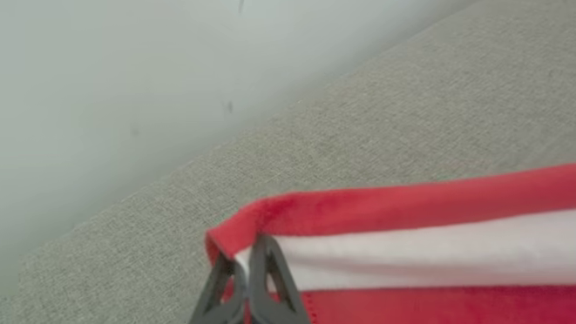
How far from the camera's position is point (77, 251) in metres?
0.18

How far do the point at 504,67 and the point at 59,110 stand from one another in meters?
0.28

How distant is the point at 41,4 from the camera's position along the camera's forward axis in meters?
0.24

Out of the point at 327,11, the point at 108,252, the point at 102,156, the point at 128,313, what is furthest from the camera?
the point at 327,11

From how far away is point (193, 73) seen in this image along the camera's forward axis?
13.00 inches

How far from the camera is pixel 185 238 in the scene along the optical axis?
185 mm

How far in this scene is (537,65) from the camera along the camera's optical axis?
0.28 metres

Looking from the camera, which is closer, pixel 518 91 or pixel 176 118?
pixel 518 91

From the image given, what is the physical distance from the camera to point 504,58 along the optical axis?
0.939ft

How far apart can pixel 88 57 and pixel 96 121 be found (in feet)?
0.15

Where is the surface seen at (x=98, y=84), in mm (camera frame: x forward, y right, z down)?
(280, -127, -53)

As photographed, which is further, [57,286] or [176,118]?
[176,118]

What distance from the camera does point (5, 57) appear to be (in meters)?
0.23

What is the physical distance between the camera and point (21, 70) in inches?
9.58

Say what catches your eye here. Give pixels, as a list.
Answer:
- white band (538, 250)

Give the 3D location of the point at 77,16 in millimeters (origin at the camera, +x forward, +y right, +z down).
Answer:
(252, -126, -88)

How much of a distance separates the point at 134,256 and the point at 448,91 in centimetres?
19.6

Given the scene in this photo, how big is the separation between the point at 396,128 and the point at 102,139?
203 millimetres
